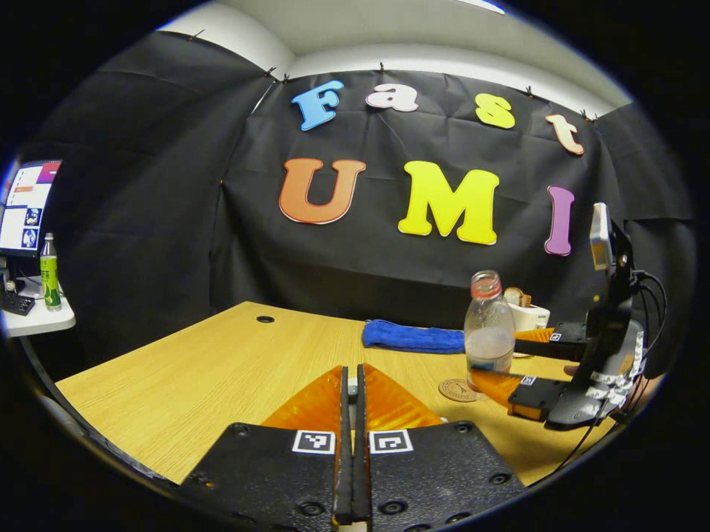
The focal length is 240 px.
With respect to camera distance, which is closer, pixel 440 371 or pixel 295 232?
pixel 440 371

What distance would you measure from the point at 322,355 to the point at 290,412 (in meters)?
0.40

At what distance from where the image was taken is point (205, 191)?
699mm

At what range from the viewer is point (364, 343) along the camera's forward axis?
21.29 inches

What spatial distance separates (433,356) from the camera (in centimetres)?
51.4

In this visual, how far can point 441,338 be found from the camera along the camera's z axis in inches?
23.27

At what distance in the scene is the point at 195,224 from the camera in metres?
0.68

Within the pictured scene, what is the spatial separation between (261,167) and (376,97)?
60.7cm

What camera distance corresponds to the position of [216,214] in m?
0.76

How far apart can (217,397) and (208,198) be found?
0.77 metres

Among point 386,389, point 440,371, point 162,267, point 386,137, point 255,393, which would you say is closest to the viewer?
point 386,389

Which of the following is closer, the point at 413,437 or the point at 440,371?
the point at 413,437

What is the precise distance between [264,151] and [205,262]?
54.0 centimetres

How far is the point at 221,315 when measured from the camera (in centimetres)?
56.8

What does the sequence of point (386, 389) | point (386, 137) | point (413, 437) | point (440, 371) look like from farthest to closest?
point (386, 137)
point (440, 371)
point (386, 389)
point (413, 437)

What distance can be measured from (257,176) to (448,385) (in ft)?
3.10

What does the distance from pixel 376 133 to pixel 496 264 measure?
27.69 inches

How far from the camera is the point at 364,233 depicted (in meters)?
0.75

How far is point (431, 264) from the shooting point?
28.27 inches

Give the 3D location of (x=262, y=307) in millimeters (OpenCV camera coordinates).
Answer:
(-303, 154, 723)

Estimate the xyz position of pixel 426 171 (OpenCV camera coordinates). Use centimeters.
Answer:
(24.7, -37.8, 73.7)

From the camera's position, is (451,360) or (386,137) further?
(386,137)

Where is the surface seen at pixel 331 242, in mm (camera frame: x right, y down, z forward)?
(-75, -86, 756)
